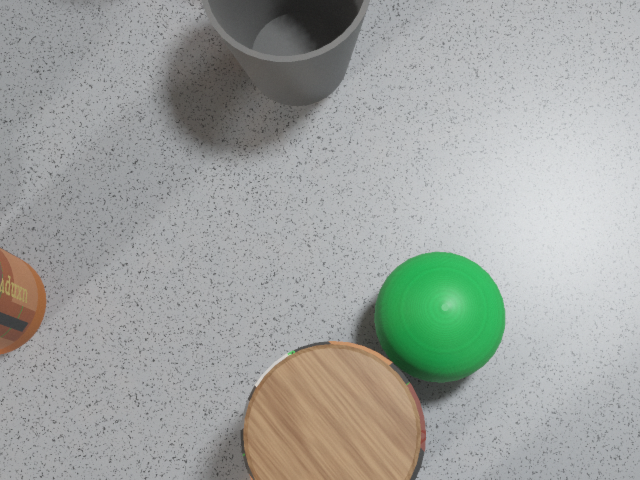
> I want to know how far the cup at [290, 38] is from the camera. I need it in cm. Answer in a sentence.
The distance between the lens and the cup at [290, 38] is 56.7 cm.
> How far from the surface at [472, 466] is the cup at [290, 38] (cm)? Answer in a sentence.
The distance from the cup at [290, 38] to the surface at [472, 466] is 26.1 cm.
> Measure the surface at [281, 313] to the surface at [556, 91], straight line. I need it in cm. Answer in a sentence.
The distance separating the surface at [281, 313] and the surface at [556, 91] is roughly 20.1 cm.
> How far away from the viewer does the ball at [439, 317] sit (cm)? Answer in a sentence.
In camera coordinates, the ball at [439, 317] has a depth of 46.8 cm.
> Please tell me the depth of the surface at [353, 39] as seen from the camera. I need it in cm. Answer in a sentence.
From the viewpoint of this photo, the surface at [353, 39] is 48.8 cm away.
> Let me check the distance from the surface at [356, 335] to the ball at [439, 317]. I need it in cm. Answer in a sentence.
The estimated distance from the ball at [439, 317] to the surface at [356, 335] is 7.7 cm.
